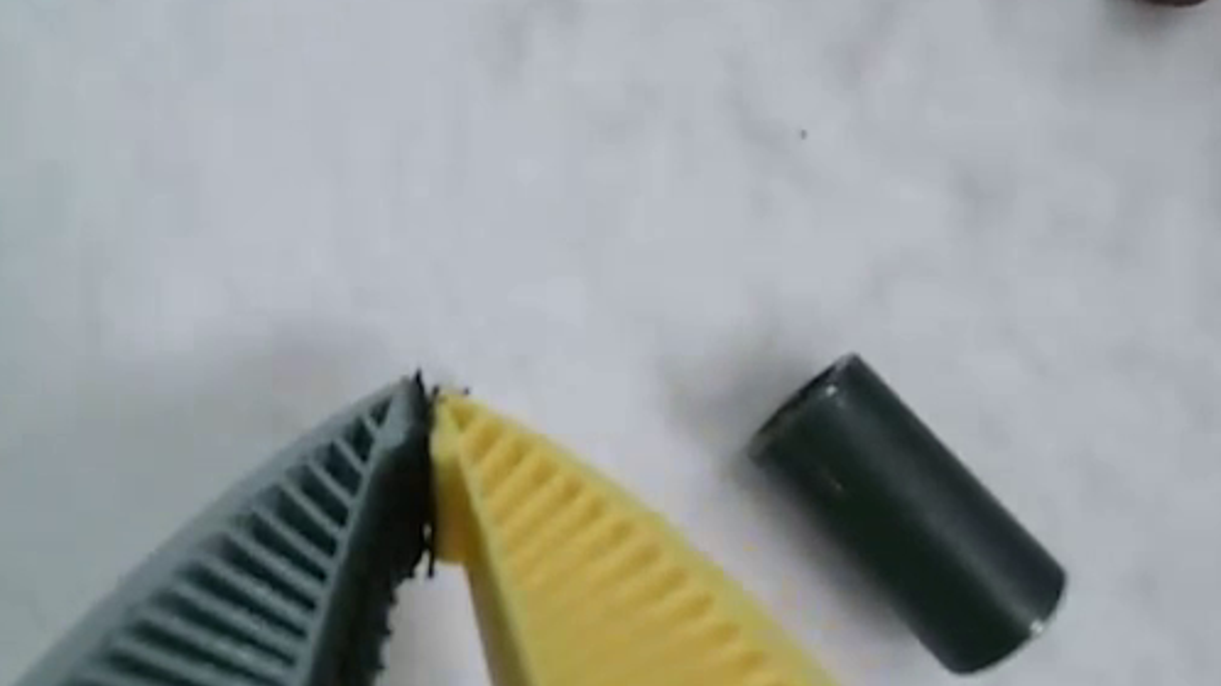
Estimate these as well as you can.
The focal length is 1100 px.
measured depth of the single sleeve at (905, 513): 12 centimetres
